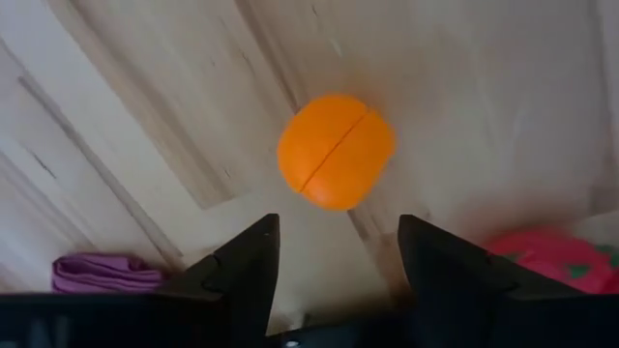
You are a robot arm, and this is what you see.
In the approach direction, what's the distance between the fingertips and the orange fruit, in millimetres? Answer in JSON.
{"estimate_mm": 31}
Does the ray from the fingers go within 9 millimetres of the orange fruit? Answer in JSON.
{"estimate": false}
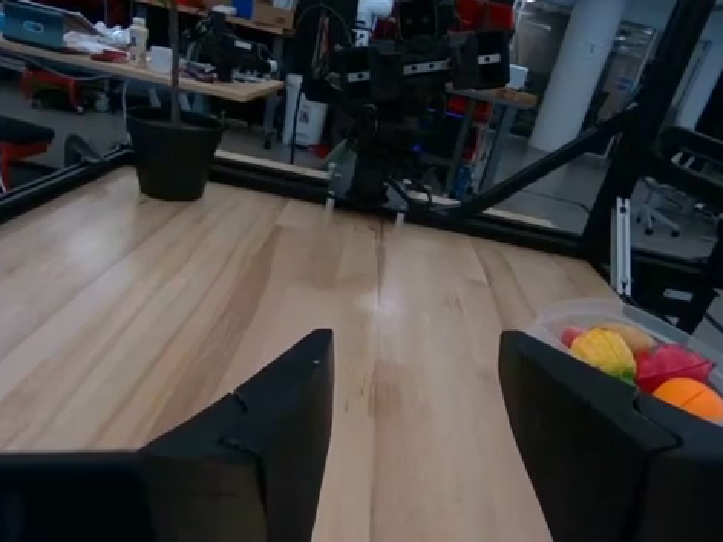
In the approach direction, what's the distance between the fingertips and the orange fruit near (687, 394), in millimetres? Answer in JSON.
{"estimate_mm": 235}
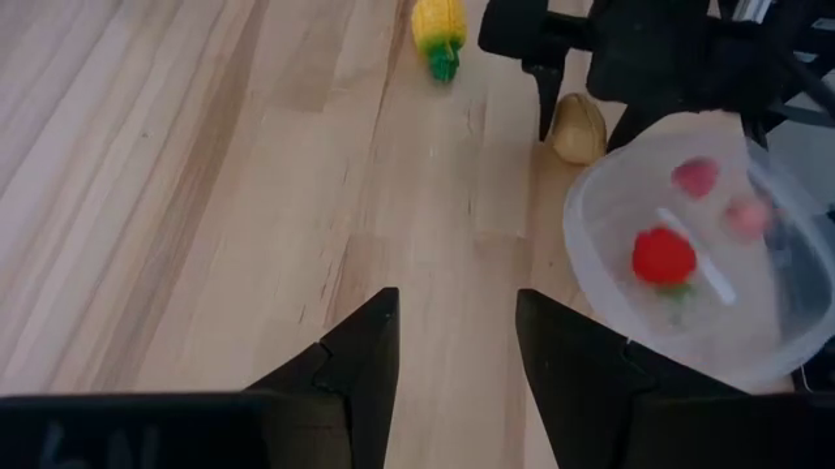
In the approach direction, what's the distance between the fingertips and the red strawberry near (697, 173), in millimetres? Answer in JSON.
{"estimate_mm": 248}
